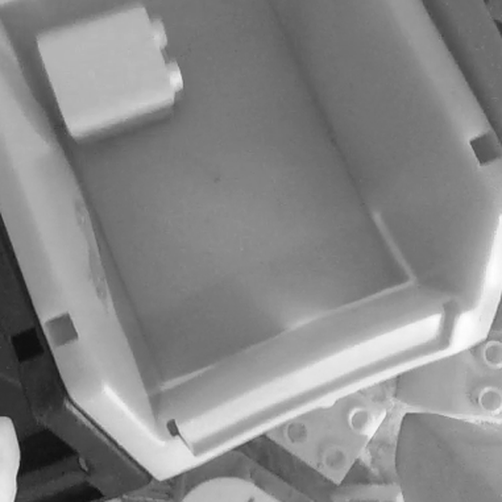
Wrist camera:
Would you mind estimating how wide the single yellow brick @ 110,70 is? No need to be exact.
Around 40 millimeters
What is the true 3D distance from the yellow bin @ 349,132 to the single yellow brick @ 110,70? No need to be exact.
Around 88 millimeters
